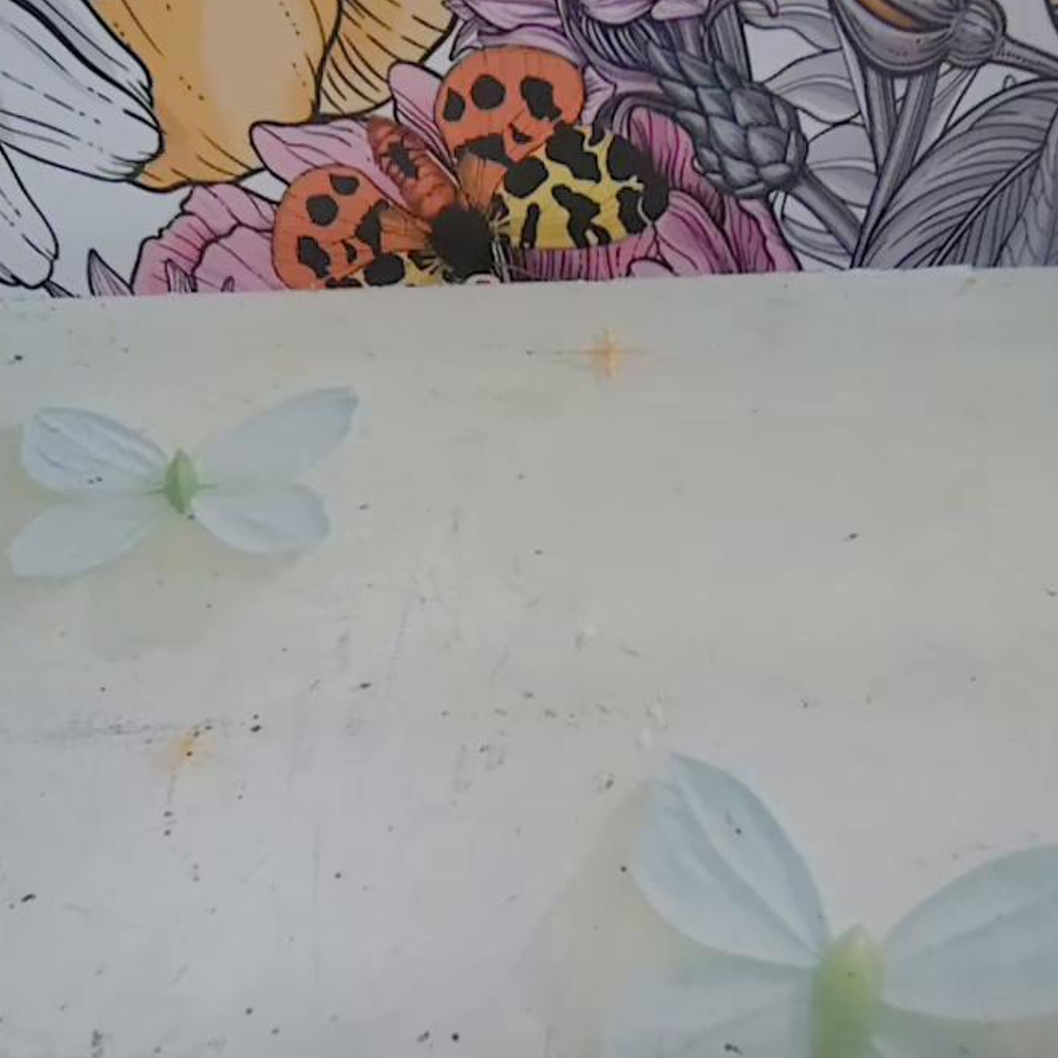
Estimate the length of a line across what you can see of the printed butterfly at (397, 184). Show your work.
Physical size: about 12.9 cm
Edge pixels: (278, 215), (603, 132)
Size in the image = sqrt((603 - 278)^2 + (215 - 132)^2) = 335 px
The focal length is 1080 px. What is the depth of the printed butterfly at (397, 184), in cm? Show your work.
Distance from the camera = focal length * physical size / size in the image = 1080 * 12.9 / 335 = 41.6 cm
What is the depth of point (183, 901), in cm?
22.9
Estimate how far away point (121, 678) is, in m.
0.273
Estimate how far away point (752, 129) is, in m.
0.410
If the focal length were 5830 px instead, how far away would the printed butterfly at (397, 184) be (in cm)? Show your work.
Distance from the camera = focal length * physical size / size in the image = 5830 * 12.9 / 335 = 224.5 cm
